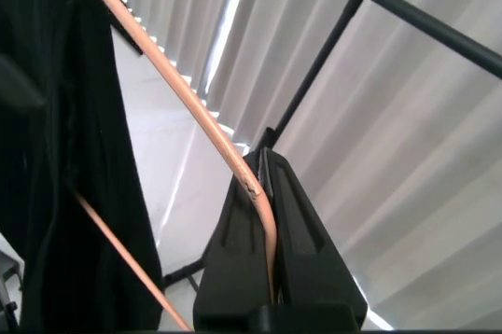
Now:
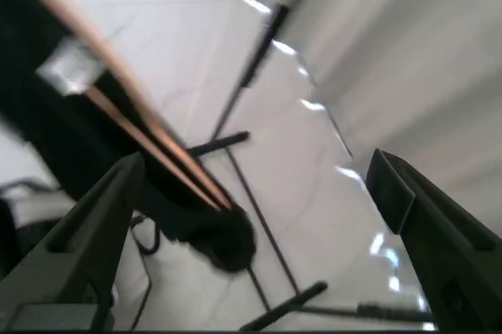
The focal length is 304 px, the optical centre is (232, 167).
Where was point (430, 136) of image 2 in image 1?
[408, 225]
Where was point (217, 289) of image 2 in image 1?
out of view
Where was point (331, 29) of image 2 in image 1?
[295, 142]
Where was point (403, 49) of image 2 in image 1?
[362, 154]
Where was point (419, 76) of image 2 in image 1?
[382, 174]
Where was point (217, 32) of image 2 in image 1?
[193, 153]
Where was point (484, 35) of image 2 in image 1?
[426, 138]
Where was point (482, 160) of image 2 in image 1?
[461, 240]
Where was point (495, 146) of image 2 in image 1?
[468, 227]
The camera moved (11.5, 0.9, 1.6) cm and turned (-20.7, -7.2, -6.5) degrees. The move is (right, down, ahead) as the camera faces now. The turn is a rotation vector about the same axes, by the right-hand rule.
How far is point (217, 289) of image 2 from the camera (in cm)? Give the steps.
Match in image 1: out of view, so can't triangulate
Depth by eye ≈ 111.2 cm
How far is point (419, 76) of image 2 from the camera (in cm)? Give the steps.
Match in image 1: (382, 174)
Lens distortion: small
With the camera's turn undone = (382, 174) rotated by (20.7, 7.2, 6.5) degrees = (447, 79)
Parallax in x = 447 - 419 = 28 px
Pixels from centre = 447 - 232 = 215 px
Depth = (focal length × move right - pixels from centre × move ahead) / parallax = (304 × 11.5 - 215 × 1.6) / 28 = (3496 - 344) / 28 = 3152 / 28 = 112.6 cm
